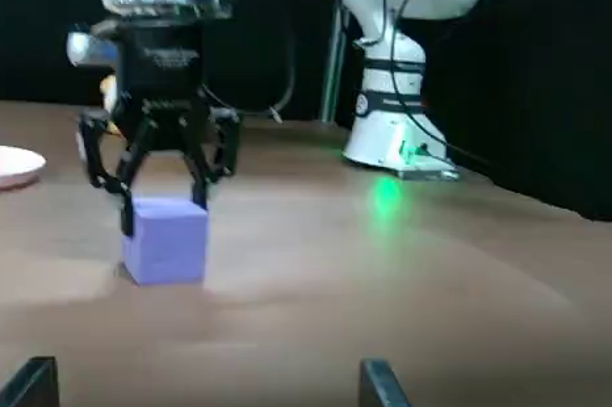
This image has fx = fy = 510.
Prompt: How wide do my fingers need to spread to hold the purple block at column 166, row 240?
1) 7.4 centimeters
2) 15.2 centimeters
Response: 1)

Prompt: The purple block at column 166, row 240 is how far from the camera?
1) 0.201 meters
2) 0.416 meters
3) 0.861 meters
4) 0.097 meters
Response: 2)

